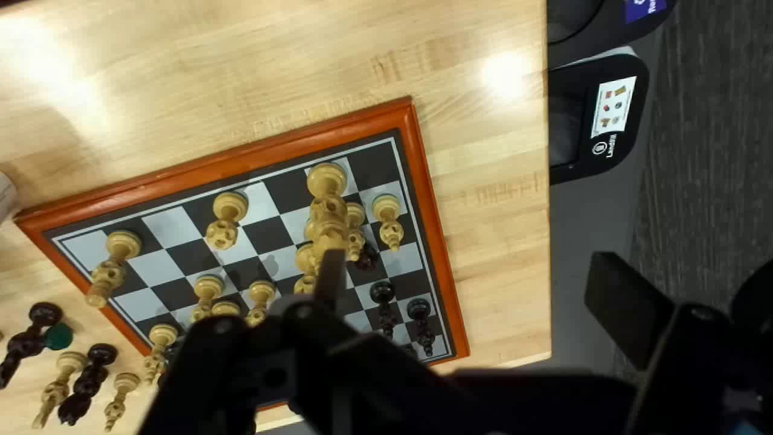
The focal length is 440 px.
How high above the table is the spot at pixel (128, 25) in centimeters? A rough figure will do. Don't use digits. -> Zero centimetres
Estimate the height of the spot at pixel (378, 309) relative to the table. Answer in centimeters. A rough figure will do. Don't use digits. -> Three centimetres
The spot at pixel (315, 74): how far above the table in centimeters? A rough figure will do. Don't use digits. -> Zero centimetres
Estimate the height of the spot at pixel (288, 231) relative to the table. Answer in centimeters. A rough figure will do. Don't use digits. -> Two centimetres
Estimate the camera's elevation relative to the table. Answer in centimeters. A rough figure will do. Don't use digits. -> Thirty-seven centimetres
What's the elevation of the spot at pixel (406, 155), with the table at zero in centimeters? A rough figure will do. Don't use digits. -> Two centimetres
